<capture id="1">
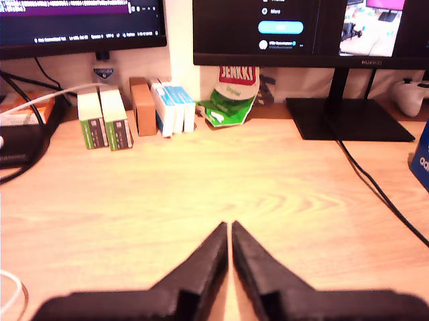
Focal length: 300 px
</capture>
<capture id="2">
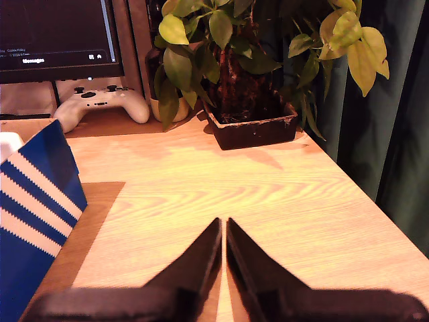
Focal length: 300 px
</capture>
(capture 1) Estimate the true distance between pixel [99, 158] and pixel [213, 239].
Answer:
0.382 m
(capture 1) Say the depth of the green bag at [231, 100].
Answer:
0.588 m
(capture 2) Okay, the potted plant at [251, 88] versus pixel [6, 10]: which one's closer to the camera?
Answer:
pixel [6, 10]
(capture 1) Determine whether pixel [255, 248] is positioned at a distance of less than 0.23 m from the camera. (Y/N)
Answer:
Y
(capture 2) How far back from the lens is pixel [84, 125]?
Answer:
0.550 m
